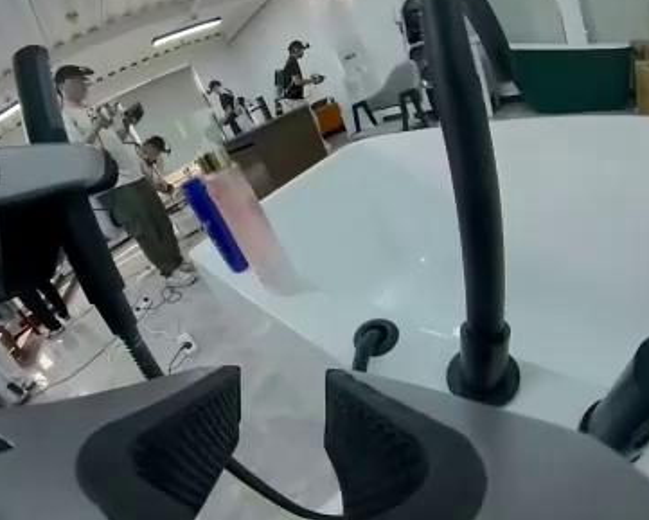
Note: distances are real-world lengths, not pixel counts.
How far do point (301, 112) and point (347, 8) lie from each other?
9.766 ft

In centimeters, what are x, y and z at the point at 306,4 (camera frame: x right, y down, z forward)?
(-13.1, -389.8, 321.6)

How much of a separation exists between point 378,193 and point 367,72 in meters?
3.553

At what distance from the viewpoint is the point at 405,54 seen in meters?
3.011

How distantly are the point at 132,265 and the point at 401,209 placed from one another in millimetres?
3363

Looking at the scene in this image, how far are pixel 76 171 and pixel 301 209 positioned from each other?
0.726 meters

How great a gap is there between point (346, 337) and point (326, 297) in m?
0.071

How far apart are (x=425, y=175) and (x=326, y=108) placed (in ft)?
13.093

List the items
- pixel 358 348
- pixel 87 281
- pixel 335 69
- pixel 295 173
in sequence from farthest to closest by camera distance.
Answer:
pixel 335 69, pixel 295 173, pixel 358 348, pixel 87 281

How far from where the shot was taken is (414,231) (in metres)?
0.941

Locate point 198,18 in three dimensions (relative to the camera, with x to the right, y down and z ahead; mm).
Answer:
(-1970, -4052, 3283)

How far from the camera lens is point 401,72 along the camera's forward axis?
155.3 cm

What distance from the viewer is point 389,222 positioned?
0.960 m

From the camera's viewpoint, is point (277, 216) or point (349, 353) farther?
point (277, 216)

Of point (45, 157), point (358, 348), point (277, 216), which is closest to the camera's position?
point (45, 157)

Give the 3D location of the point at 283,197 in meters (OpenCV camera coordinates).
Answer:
(-0.124, -0.193, 0.814)

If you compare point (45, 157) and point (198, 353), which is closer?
point (45, 157)

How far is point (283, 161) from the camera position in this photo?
1.520 meters

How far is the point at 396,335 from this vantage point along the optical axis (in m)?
0.261

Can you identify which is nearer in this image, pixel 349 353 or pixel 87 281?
pixel 87 281

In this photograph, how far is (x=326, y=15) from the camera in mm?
3189

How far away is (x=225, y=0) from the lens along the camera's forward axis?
9.832 feet

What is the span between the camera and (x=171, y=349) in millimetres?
1322
